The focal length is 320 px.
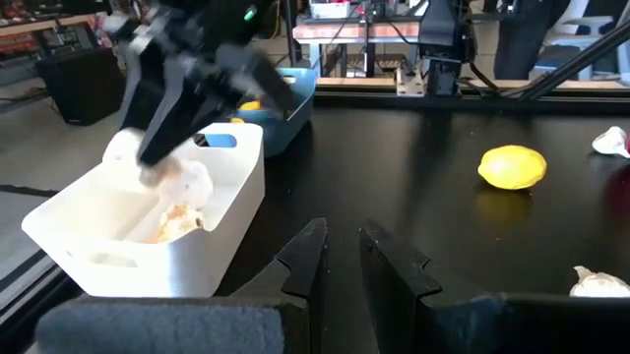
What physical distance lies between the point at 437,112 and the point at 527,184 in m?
0.247

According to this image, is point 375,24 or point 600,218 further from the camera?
point 375,24

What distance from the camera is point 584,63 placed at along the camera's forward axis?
0.499m

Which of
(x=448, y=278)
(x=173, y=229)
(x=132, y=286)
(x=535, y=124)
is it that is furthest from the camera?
(x=535, y=124)

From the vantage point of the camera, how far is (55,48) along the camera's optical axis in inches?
121.49

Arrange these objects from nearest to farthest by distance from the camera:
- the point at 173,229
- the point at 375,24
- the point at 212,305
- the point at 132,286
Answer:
the point at 212,305 < the point at 132,286 < the point at 173,229 < the point at 375,24

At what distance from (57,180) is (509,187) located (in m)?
2.569

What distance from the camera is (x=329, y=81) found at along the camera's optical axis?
2.349 feet

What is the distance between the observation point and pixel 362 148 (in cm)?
46.6

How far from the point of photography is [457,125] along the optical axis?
51.4 cm

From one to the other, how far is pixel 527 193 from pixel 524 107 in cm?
26.7

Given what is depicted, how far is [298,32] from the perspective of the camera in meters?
1.609

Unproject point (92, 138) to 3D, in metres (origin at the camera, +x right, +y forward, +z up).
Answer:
(-1.852, 2.598, 0.342)

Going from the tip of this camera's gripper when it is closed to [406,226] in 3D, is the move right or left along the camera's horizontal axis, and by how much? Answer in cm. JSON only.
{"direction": "right", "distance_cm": 8.0}

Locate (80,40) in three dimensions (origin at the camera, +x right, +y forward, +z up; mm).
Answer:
(-2406, 3201, 1412)

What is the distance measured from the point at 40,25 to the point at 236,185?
3.611 m

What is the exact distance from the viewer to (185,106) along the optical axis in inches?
8.79

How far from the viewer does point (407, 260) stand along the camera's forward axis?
7.4cm

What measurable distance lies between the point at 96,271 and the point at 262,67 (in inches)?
7.69

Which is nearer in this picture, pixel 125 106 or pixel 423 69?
pixel 125 106

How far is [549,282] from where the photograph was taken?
25.8 cm

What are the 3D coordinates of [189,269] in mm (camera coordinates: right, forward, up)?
(-94, 234, -67)

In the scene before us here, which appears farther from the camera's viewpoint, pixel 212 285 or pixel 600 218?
pixel 600 218

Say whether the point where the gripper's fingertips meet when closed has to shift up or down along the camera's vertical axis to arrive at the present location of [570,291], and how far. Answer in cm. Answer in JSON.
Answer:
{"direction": "down", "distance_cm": 6.4}

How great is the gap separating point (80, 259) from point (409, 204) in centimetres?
30.4

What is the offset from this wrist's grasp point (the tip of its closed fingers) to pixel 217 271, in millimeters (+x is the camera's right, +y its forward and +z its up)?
(-95, 160, -59)

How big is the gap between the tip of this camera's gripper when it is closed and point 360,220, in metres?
0.231
